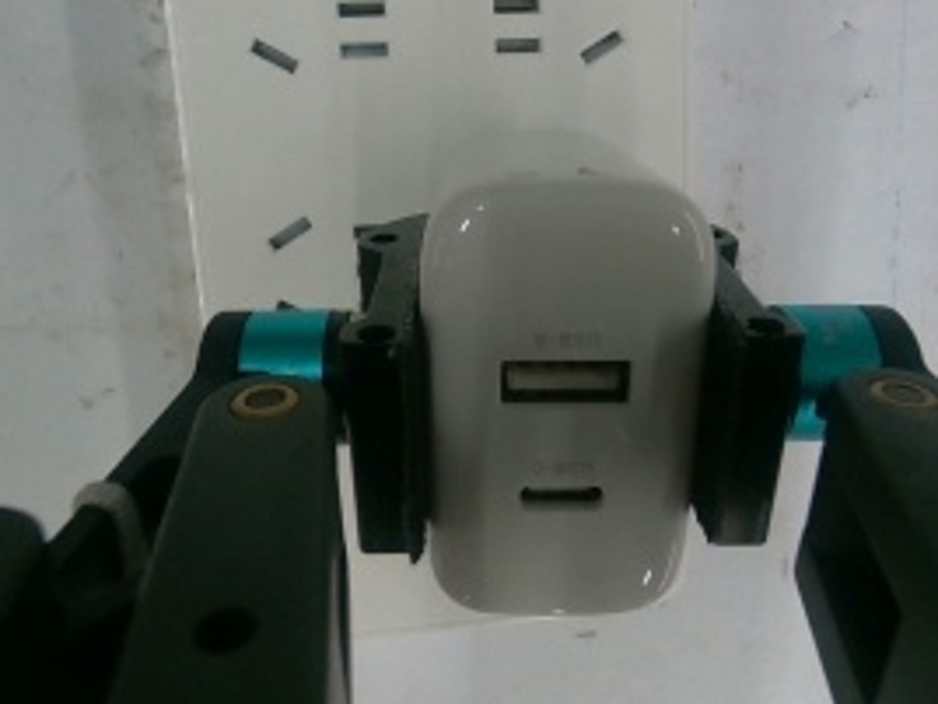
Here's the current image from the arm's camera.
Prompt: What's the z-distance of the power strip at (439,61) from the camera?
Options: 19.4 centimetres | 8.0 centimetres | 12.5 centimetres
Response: 12.5 centimetres

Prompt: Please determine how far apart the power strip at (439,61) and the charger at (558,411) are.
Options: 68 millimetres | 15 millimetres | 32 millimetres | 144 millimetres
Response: 68 millimetres

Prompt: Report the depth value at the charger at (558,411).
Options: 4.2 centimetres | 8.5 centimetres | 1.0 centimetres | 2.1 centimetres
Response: 8.5 centimetres

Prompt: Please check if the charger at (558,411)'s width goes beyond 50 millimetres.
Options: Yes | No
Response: No

